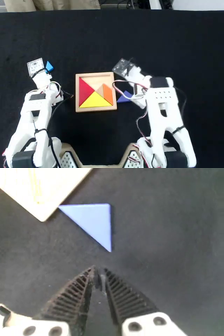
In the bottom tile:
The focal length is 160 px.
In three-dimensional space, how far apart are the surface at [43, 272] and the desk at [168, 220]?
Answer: 14.5 cm
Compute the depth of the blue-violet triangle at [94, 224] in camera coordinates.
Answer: 15.7 cm
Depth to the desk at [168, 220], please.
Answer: 17.4 cm
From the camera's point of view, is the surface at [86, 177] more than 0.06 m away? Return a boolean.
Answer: True
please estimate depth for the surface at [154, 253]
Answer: 18.3 cm
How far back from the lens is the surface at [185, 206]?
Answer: 17.2 cm
